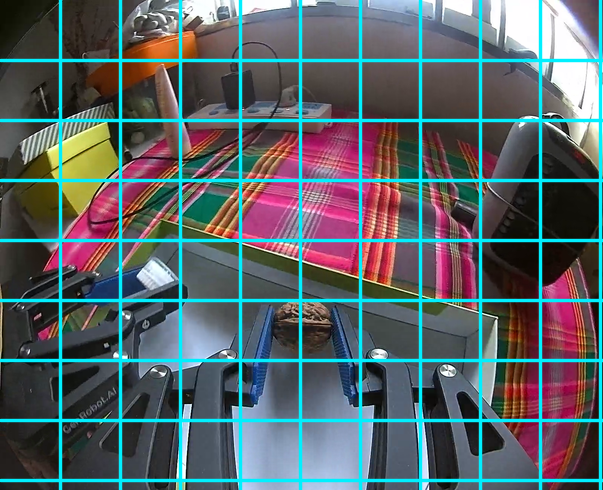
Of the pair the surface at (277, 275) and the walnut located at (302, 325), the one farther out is the surface at (277, 275).
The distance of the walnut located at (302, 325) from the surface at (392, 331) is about 6.4 cm.
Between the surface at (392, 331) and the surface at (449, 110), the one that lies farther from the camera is the surface at (449, 110).
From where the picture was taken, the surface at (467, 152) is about 28.0 cm away.
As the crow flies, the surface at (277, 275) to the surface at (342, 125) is 27.8 cm.
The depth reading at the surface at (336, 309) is 11.3 cm.
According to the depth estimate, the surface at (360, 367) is 7.2 cm from the camera.
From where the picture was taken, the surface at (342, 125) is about 31.3 cm away.
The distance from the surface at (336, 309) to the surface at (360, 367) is 4.3 cm.
